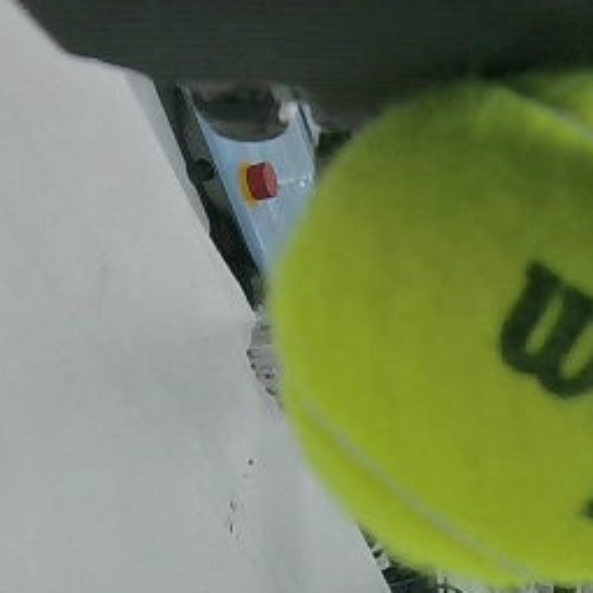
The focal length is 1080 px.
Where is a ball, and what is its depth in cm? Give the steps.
Pixel: (489, 317)
Endpoints: (458, 85), (528, 585)
Apparent size = √((528 - 458)² + (585 - 85)²) = 505 px
Physical size ≈ 4.7 cm
Depth = focal length · physical size / apparent size = 1080 · 4.7 / 505 = 10.1 cm
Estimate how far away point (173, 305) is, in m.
0.534
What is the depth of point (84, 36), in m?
0.088
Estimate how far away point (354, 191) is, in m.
0.098
